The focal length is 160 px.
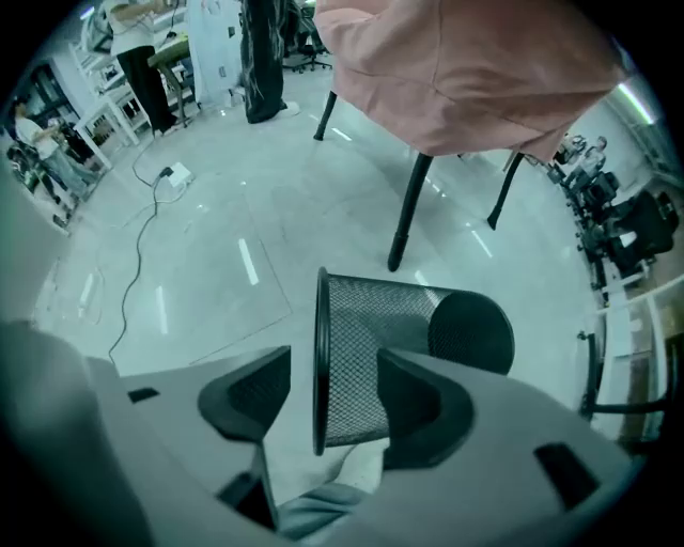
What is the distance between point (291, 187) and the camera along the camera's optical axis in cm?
45.9

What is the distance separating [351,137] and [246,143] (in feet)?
1.55

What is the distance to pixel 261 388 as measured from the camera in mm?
63

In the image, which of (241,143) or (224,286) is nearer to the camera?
(224,286)

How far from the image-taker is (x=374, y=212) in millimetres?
435

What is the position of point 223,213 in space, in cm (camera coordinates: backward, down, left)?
(-42.3, -18.6, 32.9)

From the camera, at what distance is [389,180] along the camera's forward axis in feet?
1.61

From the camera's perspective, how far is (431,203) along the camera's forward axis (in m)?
0.47

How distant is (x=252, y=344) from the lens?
12.14 inches

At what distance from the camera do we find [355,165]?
20.05 inches

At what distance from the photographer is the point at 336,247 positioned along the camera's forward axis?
15.40 inches

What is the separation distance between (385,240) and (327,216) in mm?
167

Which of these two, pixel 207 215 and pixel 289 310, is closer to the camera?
pixel 289 310

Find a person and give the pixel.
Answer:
[140,53]

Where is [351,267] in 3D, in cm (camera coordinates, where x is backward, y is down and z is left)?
(-37.4, -1.5, -4.4)

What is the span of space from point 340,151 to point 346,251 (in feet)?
1.47

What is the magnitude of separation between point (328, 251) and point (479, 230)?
21.29 inches
